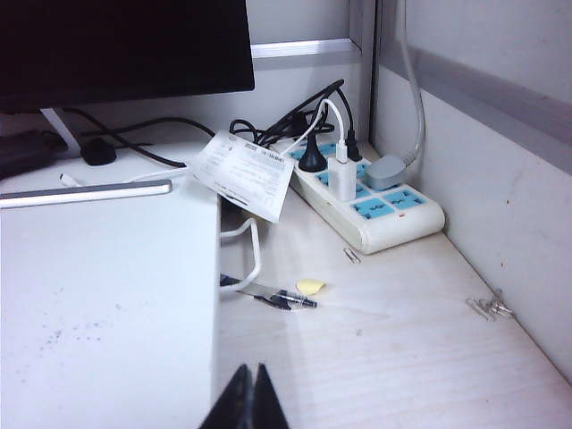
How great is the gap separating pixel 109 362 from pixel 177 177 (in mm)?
252

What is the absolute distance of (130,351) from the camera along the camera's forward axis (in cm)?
23.9

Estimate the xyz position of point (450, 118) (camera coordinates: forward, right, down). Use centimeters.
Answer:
(41.2, 16.1, -9.6)

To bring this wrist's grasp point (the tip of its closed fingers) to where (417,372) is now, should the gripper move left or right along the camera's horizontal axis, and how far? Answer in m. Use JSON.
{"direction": "right", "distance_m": 0.101}

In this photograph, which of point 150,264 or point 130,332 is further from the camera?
point 150,264

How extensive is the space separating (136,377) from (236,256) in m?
0.203

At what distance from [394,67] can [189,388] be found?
46.9 cm

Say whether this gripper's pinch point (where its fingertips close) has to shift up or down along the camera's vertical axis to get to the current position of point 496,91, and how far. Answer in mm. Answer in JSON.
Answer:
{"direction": "up", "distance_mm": 138}

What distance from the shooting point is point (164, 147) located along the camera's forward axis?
537mm

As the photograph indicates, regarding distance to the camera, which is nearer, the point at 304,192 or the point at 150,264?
the point at 150,264

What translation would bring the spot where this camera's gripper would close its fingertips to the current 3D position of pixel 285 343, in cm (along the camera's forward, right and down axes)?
(22.9, 0.4, 6.7)

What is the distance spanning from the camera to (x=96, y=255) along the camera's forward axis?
1.080 ft

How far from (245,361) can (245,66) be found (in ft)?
0.942

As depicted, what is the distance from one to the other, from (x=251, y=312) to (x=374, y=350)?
0.358 ft

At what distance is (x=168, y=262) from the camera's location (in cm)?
31.6

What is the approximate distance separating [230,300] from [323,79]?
15.31 inches

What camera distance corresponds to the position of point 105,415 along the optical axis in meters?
0.204

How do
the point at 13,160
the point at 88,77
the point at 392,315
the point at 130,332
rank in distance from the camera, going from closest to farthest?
the point at 130,332, the point at 392,315, the point at 88,77, the point at 13,160

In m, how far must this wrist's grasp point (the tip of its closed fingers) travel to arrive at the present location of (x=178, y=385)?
0.143

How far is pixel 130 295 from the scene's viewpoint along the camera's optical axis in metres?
0.284

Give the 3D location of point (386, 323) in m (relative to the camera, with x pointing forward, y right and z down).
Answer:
(0.340, 0.080, 0.092)

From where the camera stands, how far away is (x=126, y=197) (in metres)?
0.418

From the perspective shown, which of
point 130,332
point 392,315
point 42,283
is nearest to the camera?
point 130,332

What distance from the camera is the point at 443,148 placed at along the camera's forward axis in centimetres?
43.2

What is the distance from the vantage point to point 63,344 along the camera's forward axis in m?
0.247

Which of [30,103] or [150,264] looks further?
[30,103]

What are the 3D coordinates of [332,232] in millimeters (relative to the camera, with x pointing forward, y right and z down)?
(457, 46, 22)
